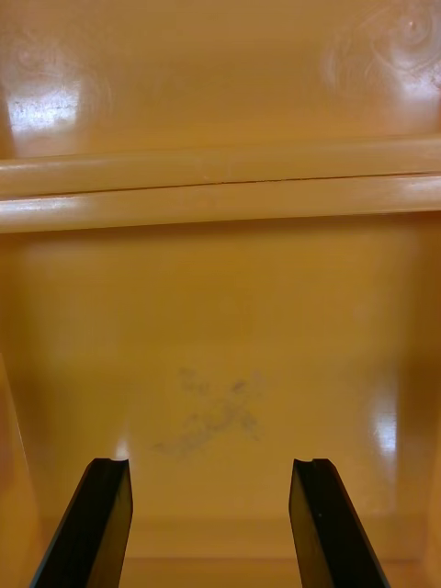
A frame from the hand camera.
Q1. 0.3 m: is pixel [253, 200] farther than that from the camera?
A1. no

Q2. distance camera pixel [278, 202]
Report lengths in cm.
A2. 15.2 cm

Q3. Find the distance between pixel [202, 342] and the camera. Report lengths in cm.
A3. 23.9 cm

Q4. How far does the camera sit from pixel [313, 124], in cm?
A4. 20.1 cm

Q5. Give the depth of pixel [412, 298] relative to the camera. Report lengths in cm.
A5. 22.5 cm

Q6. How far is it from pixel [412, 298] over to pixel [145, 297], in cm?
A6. 16.8 cm

